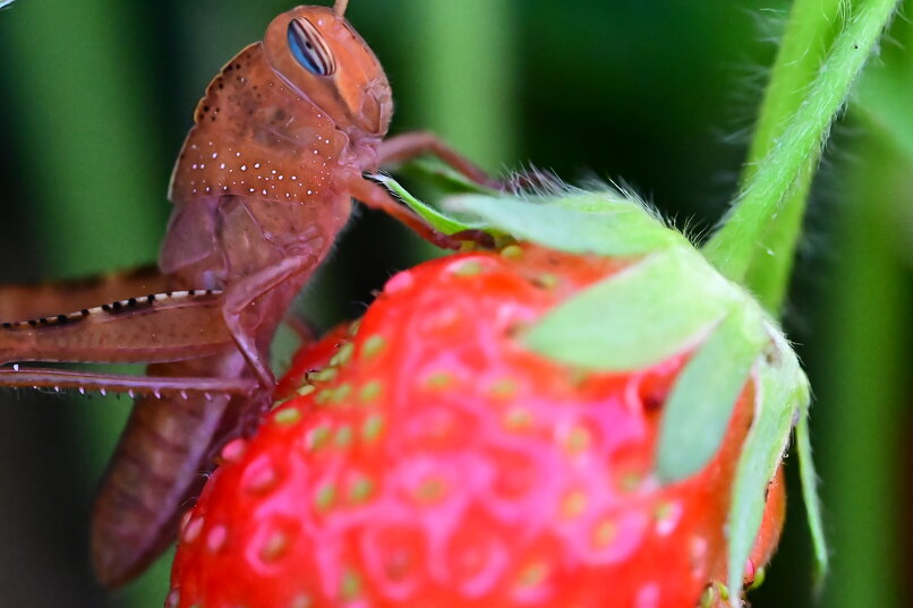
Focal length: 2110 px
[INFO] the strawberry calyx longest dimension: 0.025 m
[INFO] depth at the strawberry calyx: 0.089 m
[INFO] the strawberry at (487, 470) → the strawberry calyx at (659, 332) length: 0.009 m
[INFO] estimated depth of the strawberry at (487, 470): 0.089 m
